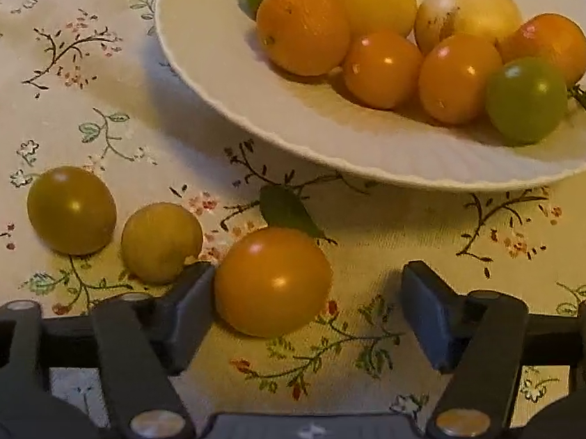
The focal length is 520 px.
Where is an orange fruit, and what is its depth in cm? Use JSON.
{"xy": [272, 280], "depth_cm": 13.9}
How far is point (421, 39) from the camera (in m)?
0.216
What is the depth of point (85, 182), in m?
0.155
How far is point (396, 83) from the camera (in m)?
0.195
